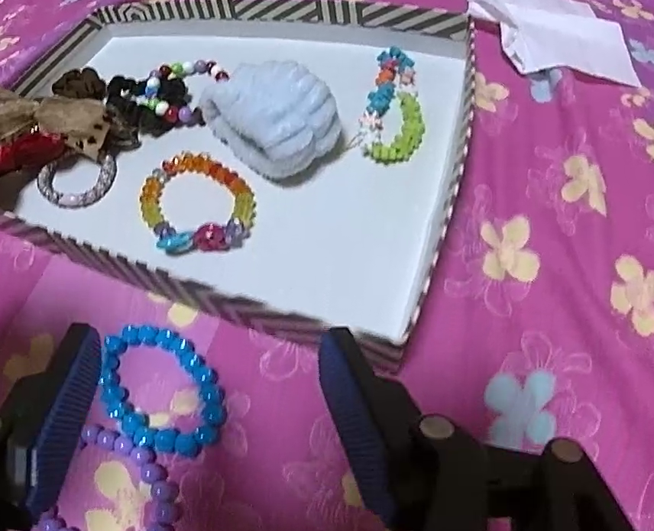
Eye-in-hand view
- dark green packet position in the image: not found
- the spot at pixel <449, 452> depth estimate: 78 mm
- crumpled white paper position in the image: <555, 32>
